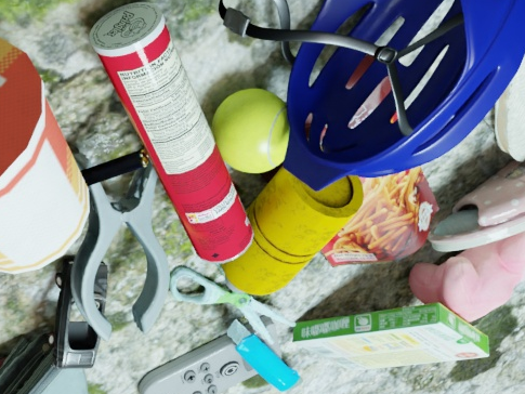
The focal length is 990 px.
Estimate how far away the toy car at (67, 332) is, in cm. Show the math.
Opposite edges: (72, 257), (65, 368)
Actual size parallel to the image plane ≈ 9.2 cm
Size in the image = √((72 - 65)² + (368 - 257)²) = 111 px
Depth = focal length × actual size / size in the image = 990 × 9.2 / 111 = 82.1 cm
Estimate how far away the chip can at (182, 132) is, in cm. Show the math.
Opposite edges: (116, 8), (240, 256)
Actual size parallel to the image plane ≈ 20.3 cm
Size in the image = √((240 - 116)² + (256 - 8)²) = 277 px
Depth = focal length × actual size / size in the image = 990 × 20.3 / 277 = 72.6 cm
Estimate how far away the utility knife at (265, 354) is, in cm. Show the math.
Opposite edges: (229, 327), (292, 387)
Actual size parallel to the image plane ≈ 8.8 cm
Size in the image = √((292 - 229)² + (387 - 327)²) = 87 px
Depth = focal length × actual size / size in the image = 990 × 8.8 / 87 = 100.1 cm
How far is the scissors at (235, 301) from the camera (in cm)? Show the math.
Opposite edges: (172, 270), (288, 329)
Actual size parallel to the image plane ≈ 12.3 cm
Size in the image = √((288 - 172)² + (329 - 270)²) = 130 px
Depth = focal length × actual size / size in the image = 990 × 12.3 / 130 = 93.7 cm
